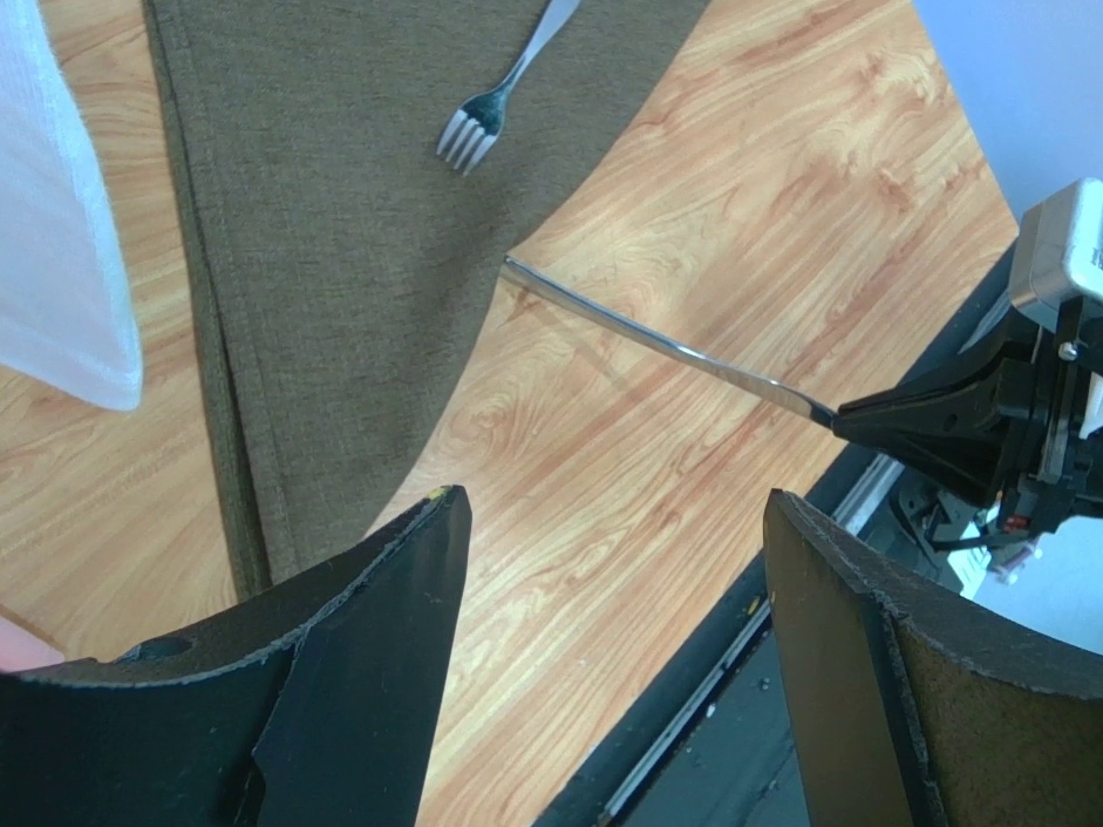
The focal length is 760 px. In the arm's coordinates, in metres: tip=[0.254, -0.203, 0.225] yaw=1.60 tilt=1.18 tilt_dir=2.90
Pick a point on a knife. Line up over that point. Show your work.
Knife: at (652, 339)
Spot straight below the gripper: (343, 547)
Error right in the picture ≈ 0.162 m
Error up in the picture ≈ 0.122 m
Picture right, in the arm's axes = (cos(yaw), sin(yaw)) = (cos(1.60), sin(1.60)) = (-0.029, 1.000)
Picture up, in the arm's axes = (-sin(yaw), cos(yaw)) = (-1.000, -0.029)
Move = error right × picture right + error up × picture up = 0.162 × (-0.029, 1.000) + 0.122 × (-1.000, -0.029) = (-0.127, 0.158) m
Goal = tip + move = (0.254, -0.203) + (-0.127, 0.158) = (0.127, -0.045) m
Length of the move = √((-0.127)² + 0.158²) = 0.203 m
Lined up before the move (within 0.02 m)? 0.203 ≥ 0.02, so no
